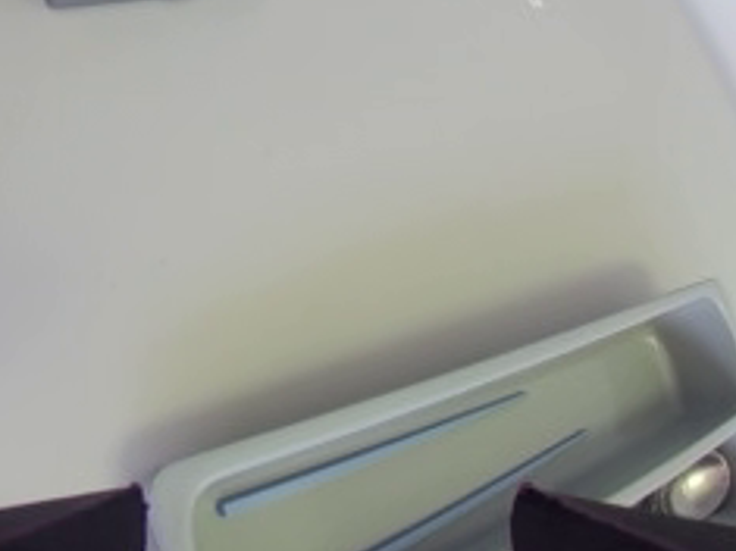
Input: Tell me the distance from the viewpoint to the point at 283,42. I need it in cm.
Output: It's 37.8 cm away.
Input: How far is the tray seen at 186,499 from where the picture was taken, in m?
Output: Roughly 0.241 m.
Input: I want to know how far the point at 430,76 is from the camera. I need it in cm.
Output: 42.5 cm or so.
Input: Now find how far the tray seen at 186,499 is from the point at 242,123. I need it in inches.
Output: The distance is about 7.4 in.
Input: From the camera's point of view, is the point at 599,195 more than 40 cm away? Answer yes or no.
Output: Yes
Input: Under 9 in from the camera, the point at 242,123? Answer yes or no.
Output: No
